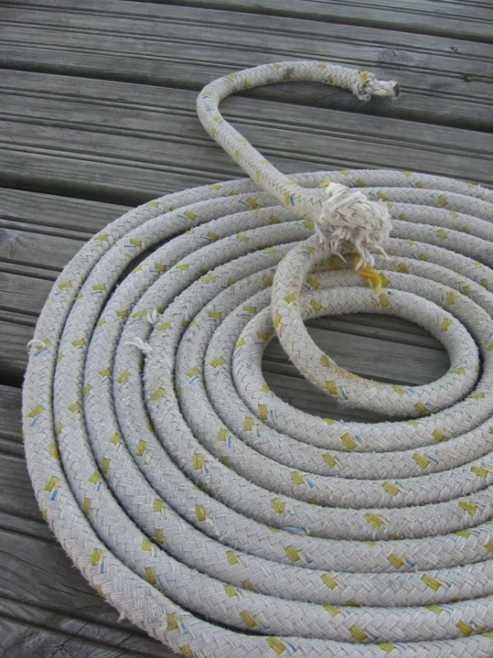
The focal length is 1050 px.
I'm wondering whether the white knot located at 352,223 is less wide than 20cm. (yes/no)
Yes.
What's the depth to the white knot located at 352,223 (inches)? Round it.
I'd say 39in.
